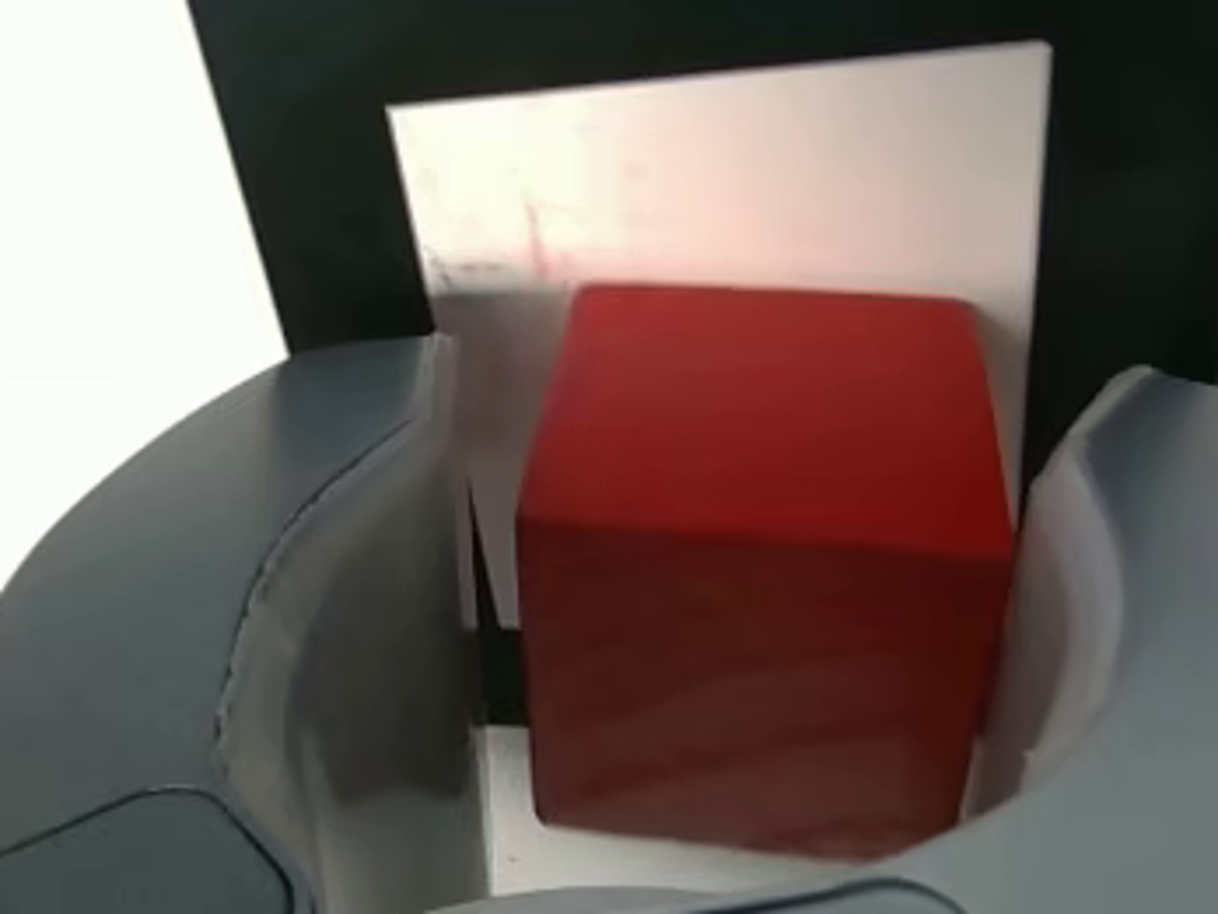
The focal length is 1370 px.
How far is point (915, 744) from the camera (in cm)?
11.6
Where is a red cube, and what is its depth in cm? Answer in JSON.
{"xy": [768, 520], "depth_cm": 11.0}
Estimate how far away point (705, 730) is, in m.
0.122
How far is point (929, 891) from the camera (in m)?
0.061
